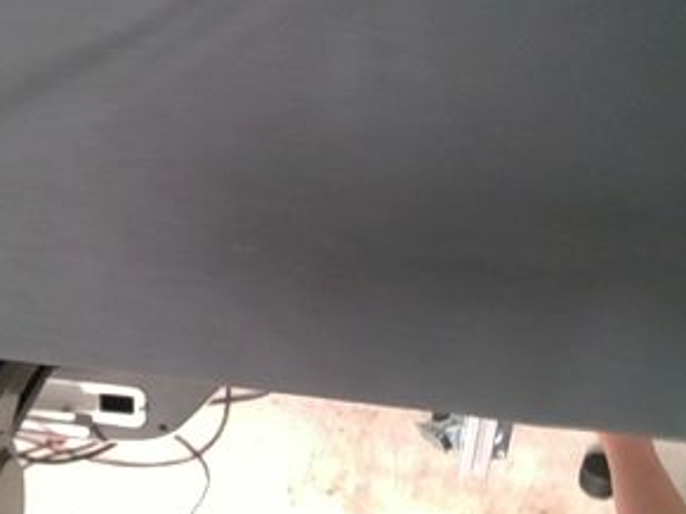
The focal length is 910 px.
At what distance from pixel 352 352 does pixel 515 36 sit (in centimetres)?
7.3

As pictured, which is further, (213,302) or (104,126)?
(213,302)

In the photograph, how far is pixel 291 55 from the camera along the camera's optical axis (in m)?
0.155

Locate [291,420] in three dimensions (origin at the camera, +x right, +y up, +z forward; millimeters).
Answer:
(-81, -249, 1386)

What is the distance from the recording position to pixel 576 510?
1496 millimetres

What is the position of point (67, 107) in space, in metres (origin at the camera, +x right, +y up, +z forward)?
(-0.050, 0.027, 0.160)

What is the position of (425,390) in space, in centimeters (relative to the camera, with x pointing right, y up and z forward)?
(1.7, -2.9, 19.9)

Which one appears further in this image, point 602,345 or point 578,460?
point 578,460

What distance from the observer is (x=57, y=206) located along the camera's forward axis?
0.563 feet

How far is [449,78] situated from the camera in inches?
6.25

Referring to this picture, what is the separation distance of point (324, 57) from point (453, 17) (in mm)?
22

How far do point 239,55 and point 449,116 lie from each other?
3.8cm

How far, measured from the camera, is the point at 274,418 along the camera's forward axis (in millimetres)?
1383

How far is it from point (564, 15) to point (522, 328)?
66mm

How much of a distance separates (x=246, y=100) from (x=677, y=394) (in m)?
0.111

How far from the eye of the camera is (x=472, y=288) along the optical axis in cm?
18.4

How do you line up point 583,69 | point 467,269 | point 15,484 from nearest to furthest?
1. point 583,69
2. point 467,269
3. point 15,484

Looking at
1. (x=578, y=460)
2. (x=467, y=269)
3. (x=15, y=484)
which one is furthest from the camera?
(x=578, y=460)

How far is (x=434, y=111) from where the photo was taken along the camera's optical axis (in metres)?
0.162

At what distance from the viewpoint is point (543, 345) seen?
7.58 inches

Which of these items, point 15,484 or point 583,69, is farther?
point 15,484

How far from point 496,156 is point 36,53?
0.083 m

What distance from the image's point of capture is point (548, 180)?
0.559ft
